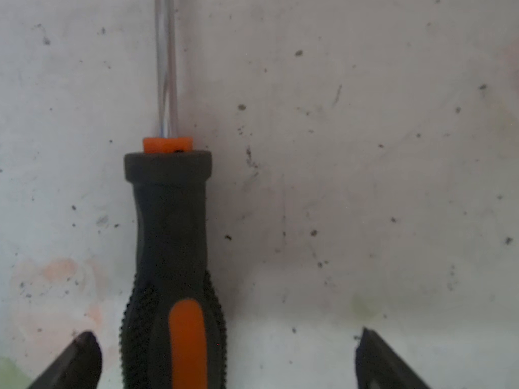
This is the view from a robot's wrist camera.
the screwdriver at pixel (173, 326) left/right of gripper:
Left
